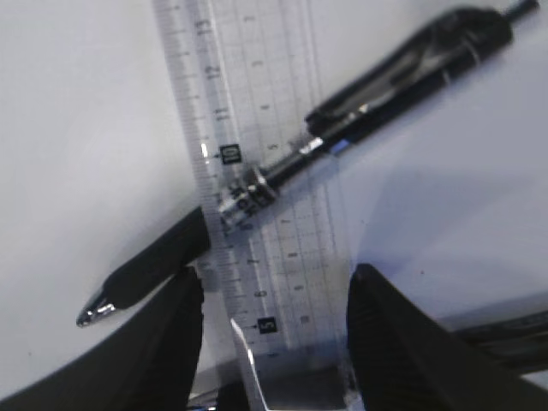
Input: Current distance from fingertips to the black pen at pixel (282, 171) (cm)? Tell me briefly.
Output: Close to 3.2 cm.
